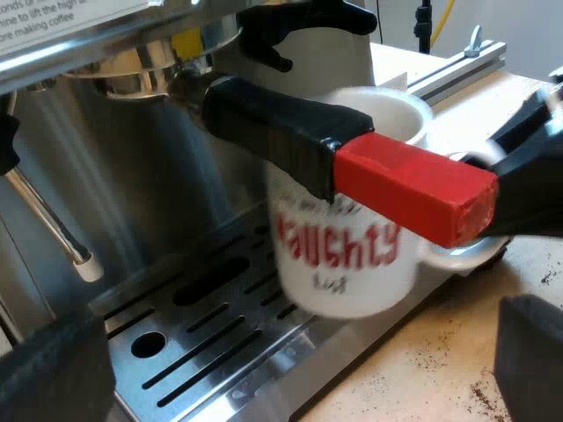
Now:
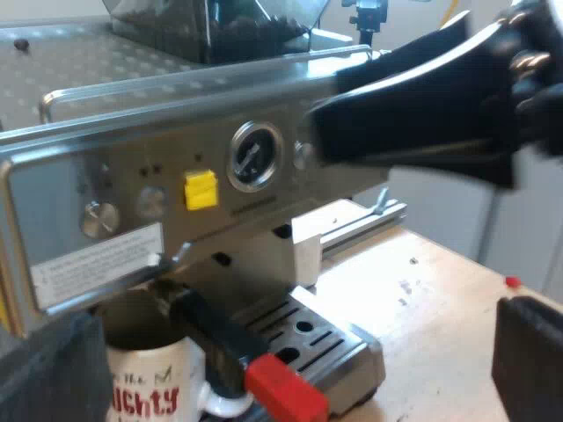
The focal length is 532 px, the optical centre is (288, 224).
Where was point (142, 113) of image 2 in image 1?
out of view
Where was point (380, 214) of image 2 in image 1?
[475, 56]
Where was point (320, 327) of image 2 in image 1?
hidden
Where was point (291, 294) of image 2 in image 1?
hidden
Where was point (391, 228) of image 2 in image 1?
[490, 73]
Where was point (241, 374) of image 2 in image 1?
[326, 161]
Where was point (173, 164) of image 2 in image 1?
out of view
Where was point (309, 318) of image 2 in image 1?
hidden
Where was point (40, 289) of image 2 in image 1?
out of view
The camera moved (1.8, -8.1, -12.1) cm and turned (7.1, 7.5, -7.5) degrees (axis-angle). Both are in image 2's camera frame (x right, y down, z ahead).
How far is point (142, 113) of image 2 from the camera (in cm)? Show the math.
In image 1: out of view, so can't triangulate
Estimated depth ≈ 26.2 cm
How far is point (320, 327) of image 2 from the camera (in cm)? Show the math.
In image 1: hidden, so can't triangulate
Estimated depth ≈ 53.6 cm
